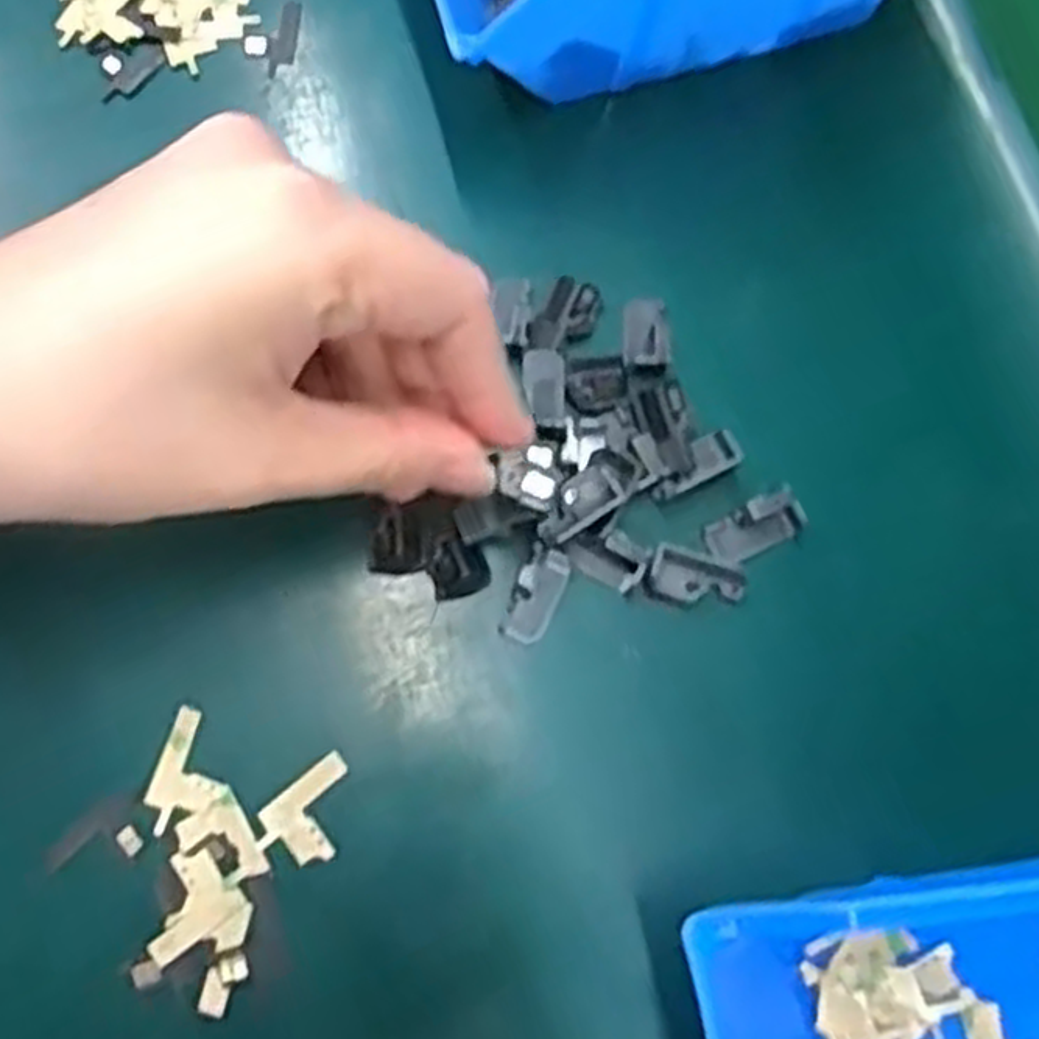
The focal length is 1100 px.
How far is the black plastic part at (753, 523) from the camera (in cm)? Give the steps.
Edges: (707, 554), (800, 504)
Real size ≈ 2.5 cm
Size in the image = √((800 − 707)² + (554 − 504)²) = 106 px
Depth = focal length × real size ÷ size in the image = 1100 × 2.5 ÷ 106 = 25.9 cm
